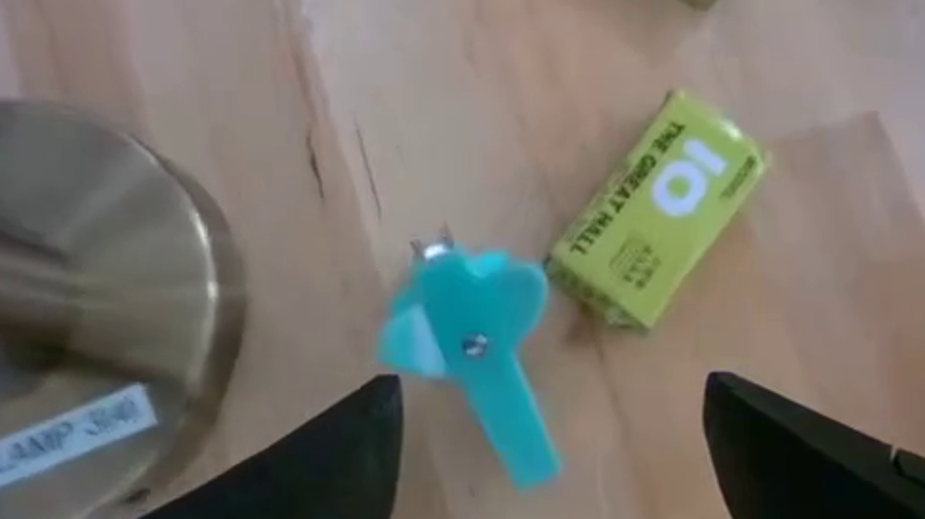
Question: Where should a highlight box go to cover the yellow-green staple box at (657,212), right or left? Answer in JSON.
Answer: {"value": "right"}

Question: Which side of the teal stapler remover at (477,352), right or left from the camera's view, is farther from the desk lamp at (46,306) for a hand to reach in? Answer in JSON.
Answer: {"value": "right"}

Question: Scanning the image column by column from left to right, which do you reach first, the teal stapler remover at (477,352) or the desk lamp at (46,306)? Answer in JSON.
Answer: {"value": "the desk lamp"}

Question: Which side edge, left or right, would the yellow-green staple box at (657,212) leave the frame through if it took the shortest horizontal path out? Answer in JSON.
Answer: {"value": "right"}

